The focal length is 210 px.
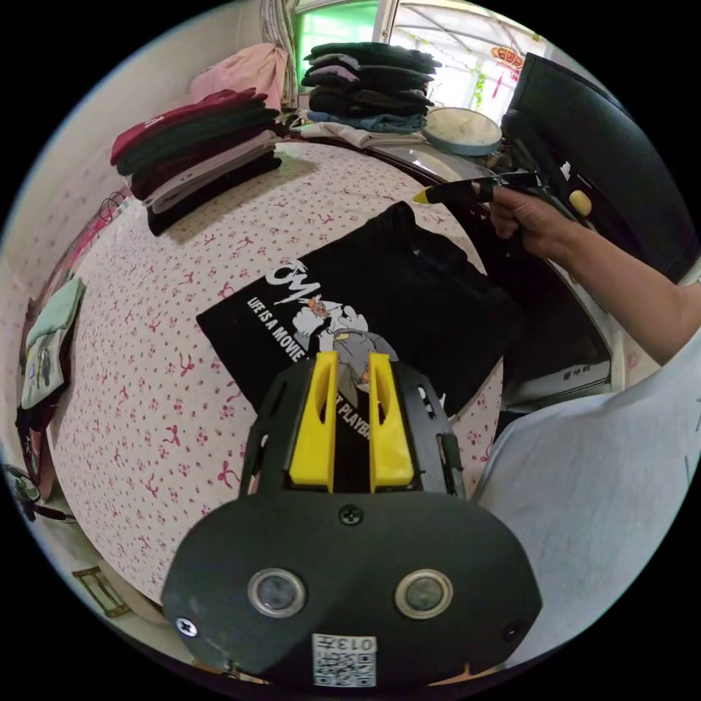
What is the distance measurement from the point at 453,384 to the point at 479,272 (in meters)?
0.280

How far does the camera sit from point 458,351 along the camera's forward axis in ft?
0.964

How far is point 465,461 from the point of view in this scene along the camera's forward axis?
0.267 metres

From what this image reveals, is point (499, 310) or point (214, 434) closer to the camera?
point (214, 434)

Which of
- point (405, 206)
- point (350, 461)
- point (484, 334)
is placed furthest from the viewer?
point (405, 206)

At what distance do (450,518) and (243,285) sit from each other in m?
0.415

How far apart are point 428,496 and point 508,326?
15.30 inches

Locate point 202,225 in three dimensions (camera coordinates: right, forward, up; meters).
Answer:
(-0.405, 0.391, 0.345)

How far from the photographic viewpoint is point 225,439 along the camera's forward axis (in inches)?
9.96

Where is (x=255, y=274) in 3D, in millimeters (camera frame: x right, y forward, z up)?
(-186, 345, 153)

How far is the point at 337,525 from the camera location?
0.142 ft

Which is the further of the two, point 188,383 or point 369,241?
point 369,241

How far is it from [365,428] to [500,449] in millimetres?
247

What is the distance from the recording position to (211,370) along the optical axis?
0.928 ft

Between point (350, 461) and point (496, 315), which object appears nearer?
point (350, 461)

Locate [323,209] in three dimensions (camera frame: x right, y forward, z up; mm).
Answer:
(-76, 423, 354)

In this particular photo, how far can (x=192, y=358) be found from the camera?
0.936 feet

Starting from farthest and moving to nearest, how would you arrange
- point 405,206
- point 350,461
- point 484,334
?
1. point 405,206
2. point 484,334
3. point 350,461

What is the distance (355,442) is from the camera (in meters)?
0.241

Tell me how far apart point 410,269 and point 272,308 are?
0.246 m

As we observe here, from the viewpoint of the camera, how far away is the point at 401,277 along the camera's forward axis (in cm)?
33.4

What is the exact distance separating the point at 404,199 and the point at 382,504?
2.110 ft

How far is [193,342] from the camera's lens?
0.965 feet
